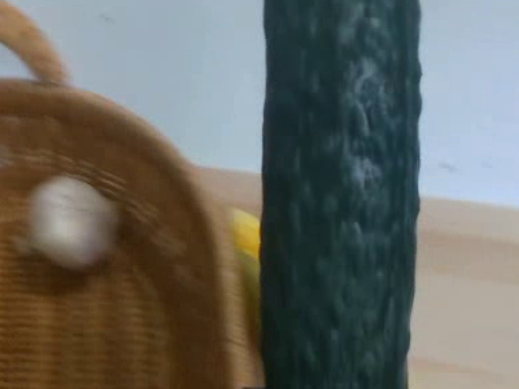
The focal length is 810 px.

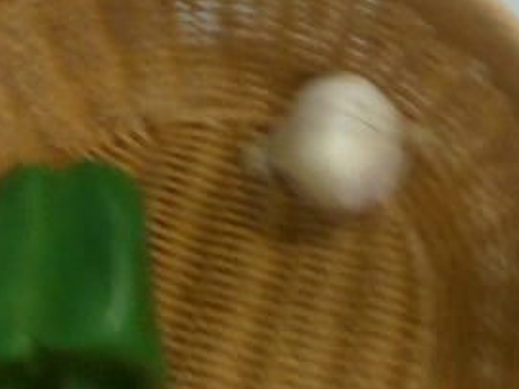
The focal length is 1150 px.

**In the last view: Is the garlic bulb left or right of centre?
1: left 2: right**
2

